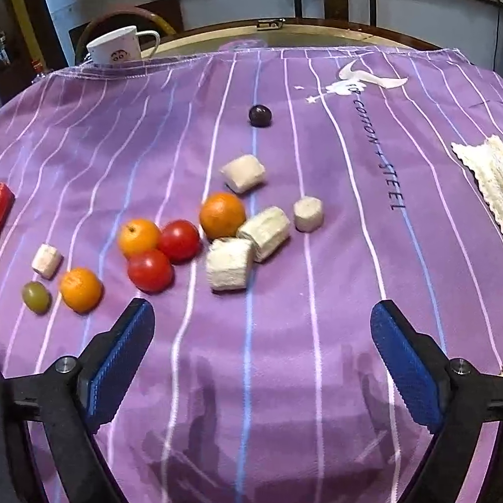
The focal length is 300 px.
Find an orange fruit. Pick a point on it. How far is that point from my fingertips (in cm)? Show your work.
Where the fingertips would meet: pixel (264, 301), depth: about 12.9 cm
Orange fruit: pixel (223, 214), depth: about 21.9 cm
Forward = object depth - fingertip depth = 21.9 - 12.9 = 9.0 cm
Right of the fingertips: about -2.9 cm
Down from the fingertips: about -3.9 cm
Distance = sqrt(forward^2 + right^2 + down^2) = sqrt(9.0^2 + (-2.9)^2 + (-3.9)^2) = 10.2 cm
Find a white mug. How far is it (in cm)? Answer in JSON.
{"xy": [119, 45], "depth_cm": 43.3}
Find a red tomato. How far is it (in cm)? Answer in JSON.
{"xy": [149, 270], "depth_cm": 19.9}
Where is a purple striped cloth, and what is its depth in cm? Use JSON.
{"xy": [259, 404], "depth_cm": 15.3}
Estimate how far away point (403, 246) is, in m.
0.215
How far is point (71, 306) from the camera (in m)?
0.193
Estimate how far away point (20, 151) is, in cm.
36.3
